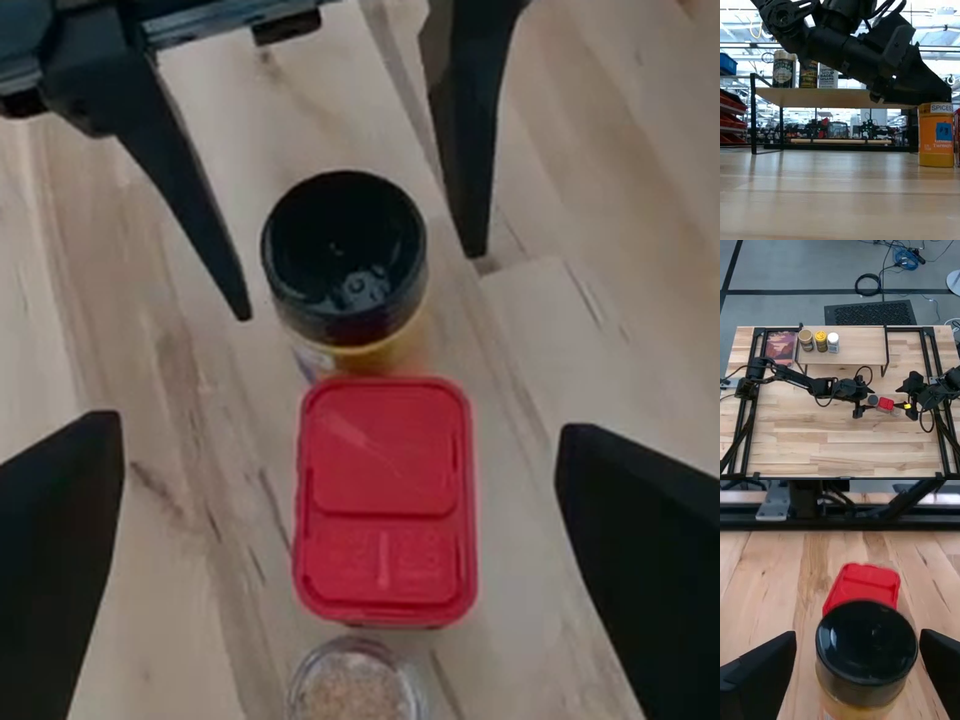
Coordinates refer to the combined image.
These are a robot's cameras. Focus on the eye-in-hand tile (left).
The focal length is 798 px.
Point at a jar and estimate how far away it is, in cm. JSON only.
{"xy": [339, 260], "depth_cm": 21.0}
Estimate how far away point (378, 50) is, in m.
0.373
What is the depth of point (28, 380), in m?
0.337
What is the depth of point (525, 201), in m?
0.331
